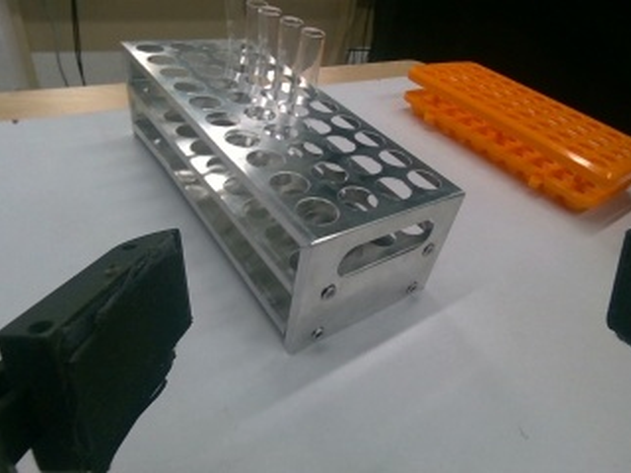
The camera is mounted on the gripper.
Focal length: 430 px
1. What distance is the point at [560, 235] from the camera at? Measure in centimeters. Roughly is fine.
about 33 centimetres
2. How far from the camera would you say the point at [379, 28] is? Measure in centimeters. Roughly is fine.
about 147 centimetres
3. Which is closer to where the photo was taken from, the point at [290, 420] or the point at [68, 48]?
the point at [290, 420]
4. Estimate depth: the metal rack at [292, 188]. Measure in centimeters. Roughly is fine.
about 20 centimetres
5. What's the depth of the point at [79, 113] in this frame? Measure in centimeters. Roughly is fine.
about 41 centimetres
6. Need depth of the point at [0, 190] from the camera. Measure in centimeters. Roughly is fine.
about 28 centimetres
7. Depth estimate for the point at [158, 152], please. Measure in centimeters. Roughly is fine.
about 31 centimetres
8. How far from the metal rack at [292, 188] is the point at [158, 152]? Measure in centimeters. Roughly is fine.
about 16 centimetres
